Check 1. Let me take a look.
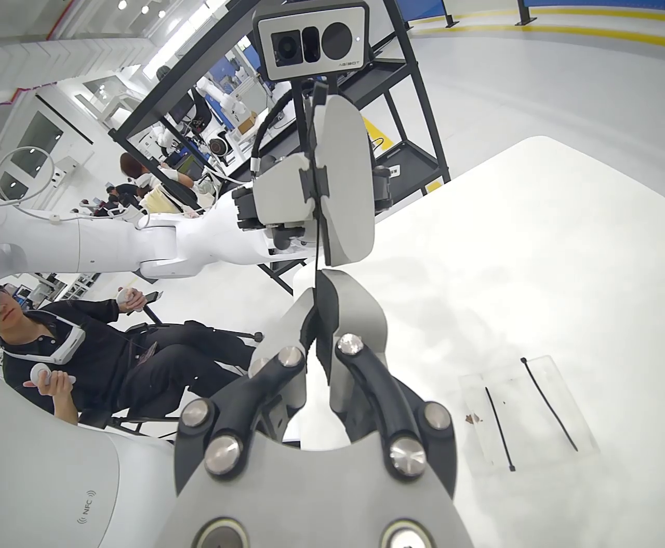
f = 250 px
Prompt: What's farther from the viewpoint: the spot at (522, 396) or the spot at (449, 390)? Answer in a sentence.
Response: It's the spot at (449, 390).

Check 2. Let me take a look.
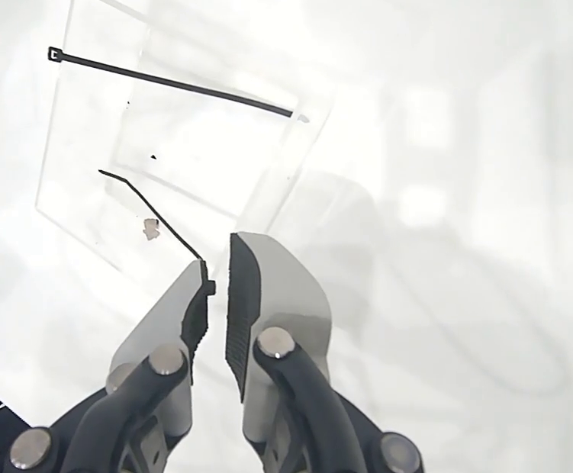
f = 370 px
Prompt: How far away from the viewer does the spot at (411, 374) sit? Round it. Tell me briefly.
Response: Depth: 0.16 metres.

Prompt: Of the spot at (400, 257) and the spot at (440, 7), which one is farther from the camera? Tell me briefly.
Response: Looks like the spot at (400, 257).

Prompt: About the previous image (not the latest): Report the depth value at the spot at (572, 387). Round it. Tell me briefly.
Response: Approximately 0.24 metres.

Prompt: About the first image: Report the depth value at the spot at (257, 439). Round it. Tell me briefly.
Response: 0.06 metres from the camera.

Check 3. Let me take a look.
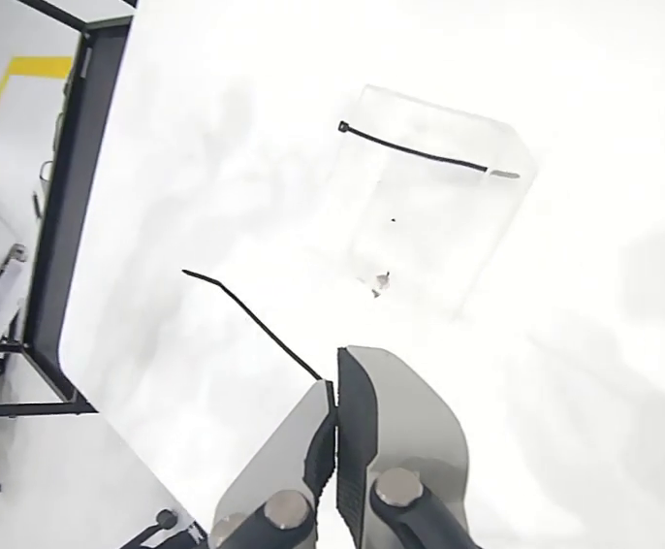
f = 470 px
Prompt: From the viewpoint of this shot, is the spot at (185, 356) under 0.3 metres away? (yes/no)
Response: No

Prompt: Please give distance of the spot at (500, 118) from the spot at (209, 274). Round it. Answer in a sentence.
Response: I get 0.25 metres.

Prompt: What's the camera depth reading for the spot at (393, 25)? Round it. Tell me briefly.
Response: Roughly 0.32 metres from the viewpoint.

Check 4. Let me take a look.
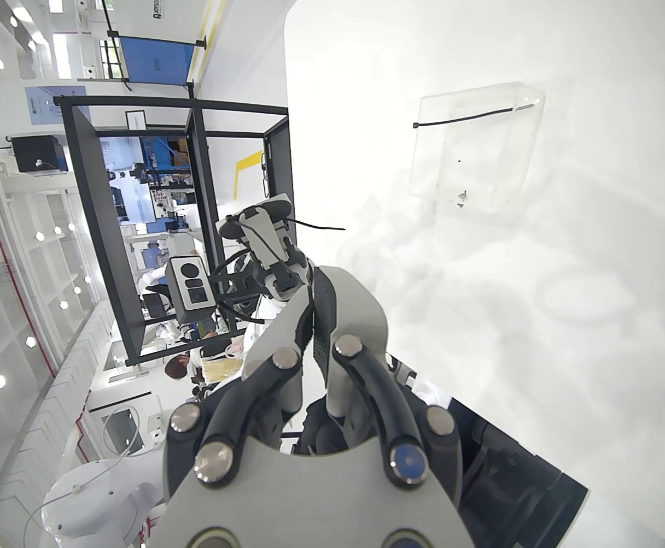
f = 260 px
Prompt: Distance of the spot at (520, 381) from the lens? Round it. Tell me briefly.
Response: Roughly 0.27 metres from the viewpoint.

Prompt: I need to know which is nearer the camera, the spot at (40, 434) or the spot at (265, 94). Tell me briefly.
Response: The spot at (265, 94), it seems.

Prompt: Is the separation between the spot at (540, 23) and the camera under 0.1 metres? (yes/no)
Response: No

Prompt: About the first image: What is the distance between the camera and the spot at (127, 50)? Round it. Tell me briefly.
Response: 3.48 metres, roughly.

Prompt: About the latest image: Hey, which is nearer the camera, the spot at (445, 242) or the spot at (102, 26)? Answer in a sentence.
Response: The spot at (445, 242) is closer to the camera.

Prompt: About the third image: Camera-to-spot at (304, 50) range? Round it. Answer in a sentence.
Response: It's roughly 0.36 metres from the lens.

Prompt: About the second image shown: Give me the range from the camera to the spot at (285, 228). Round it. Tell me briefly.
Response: Roughly 0.16 metres.

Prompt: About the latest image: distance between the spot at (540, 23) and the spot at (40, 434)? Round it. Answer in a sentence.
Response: It comes to 4.57 metres.

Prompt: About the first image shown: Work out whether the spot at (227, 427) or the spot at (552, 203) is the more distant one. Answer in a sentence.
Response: It's the spot at (552, 203).

